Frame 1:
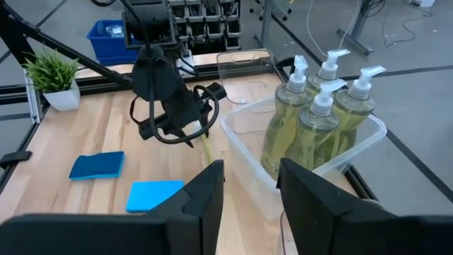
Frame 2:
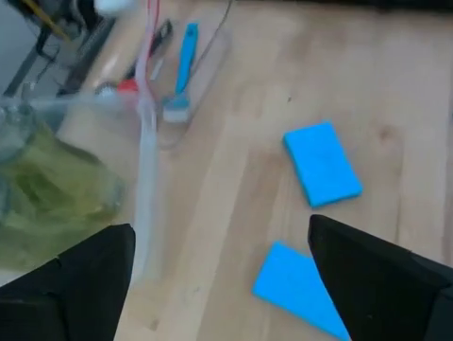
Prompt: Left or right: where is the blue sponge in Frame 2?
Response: Right.

